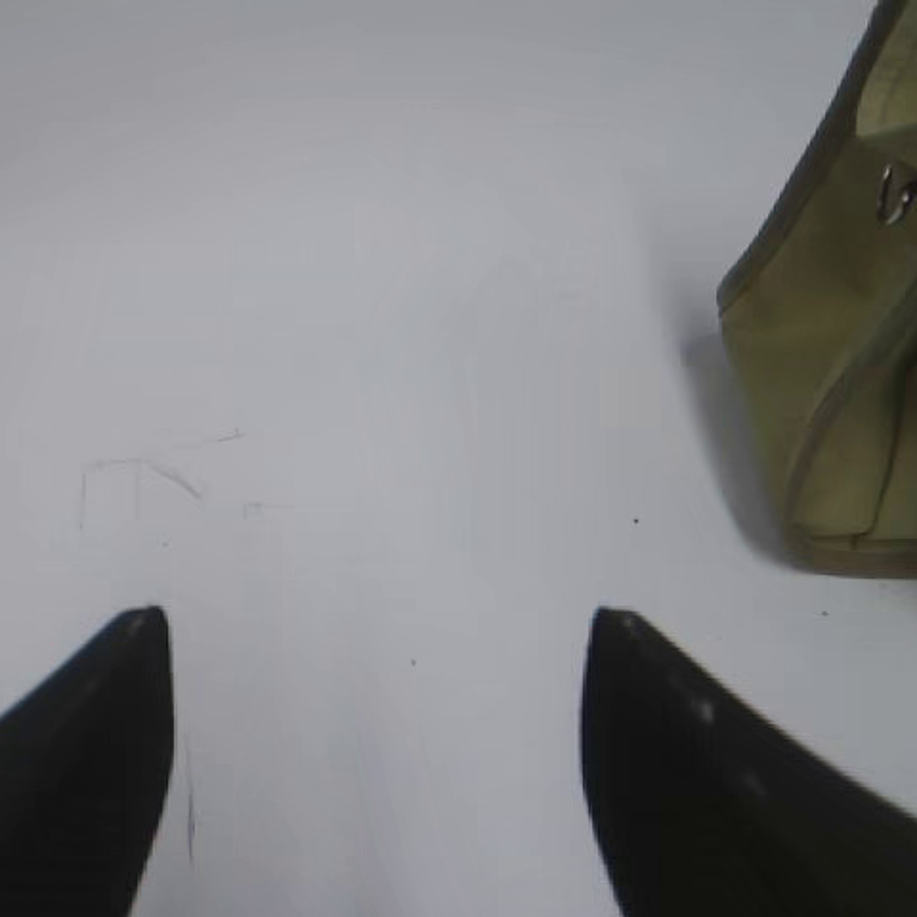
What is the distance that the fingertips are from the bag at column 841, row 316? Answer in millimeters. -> 240 millimeters
